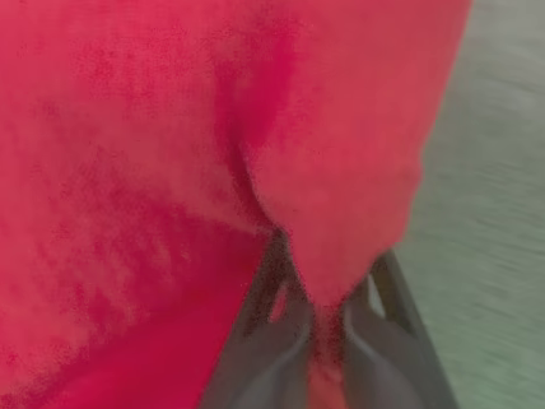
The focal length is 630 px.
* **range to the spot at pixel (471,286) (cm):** 15
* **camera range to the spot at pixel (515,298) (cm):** 15
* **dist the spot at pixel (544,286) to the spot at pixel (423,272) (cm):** 3
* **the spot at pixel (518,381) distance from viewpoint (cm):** 15
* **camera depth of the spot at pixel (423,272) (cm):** 15
